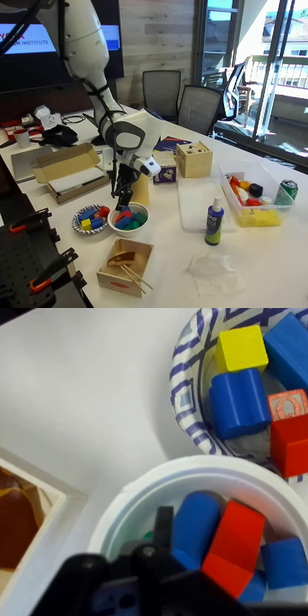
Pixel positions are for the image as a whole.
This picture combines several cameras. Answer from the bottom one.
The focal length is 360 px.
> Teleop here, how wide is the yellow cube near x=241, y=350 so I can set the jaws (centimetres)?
The yellow cube near x=241, y=350: about 3.8 centimetres.
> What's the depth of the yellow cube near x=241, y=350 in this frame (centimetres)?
Looks like 25.3 centimetres.
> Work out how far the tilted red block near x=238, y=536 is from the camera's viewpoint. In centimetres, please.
Estimated at 21.6 centimetres.
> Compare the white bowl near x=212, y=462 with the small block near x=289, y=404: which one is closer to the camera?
The white bowl is nearer.
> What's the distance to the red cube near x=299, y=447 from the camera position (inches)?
9.1 inches.
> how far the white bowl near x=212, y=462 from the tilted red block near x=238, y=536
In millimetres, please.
48 millimetres or so.
